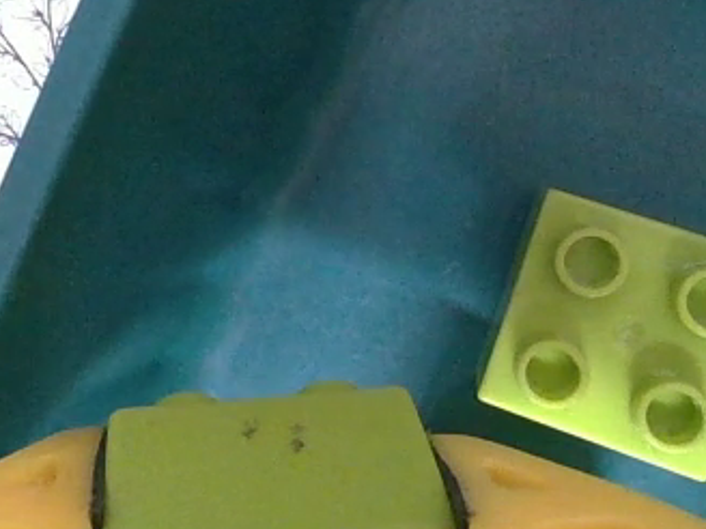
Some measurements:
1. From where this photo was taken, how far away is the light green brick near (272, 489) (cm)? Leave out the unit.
7.9
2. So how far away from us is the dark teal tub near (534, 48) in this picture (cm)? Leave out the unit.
13.4
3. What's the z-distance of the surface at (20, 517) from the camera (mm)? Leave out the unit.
72
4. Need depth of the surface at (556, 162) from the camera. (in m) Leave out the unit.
0.136
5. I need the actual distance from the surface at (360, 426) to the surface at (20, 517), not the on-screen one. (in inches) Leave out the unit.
1.3
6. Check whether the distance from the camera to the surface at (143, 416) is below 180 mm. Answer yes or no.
yes
